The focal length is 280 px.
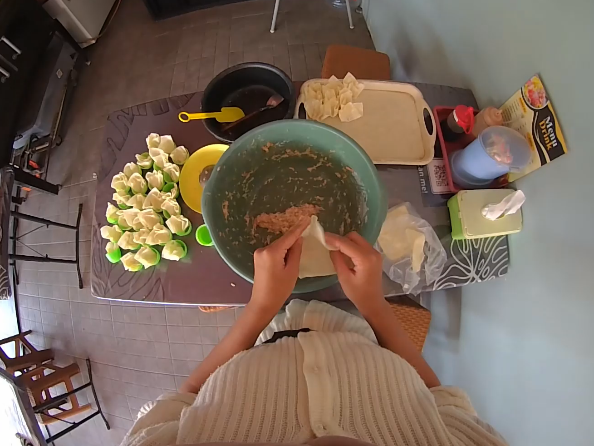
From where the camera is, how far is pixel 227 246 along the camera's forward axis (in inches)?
20.69

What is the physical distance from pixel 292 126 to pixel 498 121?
20.79 inches

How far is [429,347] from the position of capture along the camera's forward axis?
1170 mm

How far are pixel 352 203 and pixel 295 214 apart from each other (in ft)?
0.444

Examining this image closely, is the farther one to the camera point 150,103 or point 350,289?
point 150,103

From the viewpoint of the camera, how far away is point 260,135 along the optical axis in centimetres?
56.7

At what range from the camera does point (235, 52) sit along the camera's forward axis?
1586 mm

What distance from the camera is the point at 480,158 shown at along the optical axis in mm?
603

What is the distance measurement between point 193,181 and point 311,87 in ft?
1.307

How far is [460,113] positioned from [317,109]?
0.384 m

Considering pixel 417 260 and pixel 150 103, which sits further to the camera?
pixel 150 103

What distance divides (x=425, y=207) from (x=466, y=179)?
0.146m

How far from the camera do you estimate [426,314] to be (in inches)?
34.39

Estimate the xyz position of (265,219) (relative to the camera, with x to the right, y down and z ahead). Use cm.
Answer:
(-7.5, -0.8, 65.7)

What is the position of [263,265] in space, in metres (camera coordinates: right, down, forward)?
(-0.042, 0.054, 0.352)

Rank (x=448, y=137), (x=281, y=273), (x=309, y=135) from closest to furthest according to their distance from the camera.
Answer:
(x=281, y=273) < (x=309, y=135) < (x=448, y=137)

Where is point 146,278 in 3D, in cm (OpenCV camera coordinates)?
(-39.2, 14.6, 64.7)

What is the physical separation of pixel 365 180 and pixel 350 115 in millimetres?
232

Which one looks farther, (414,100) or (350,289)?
(414,100)

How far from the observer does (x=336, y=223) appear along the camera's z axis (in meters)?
0.665

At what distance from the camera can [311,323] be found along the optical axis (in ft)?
1.347

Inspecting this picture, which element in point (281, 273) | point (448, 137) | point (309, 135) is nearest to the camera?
point (281, 273)

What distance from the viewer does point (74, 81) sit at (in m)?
1.537
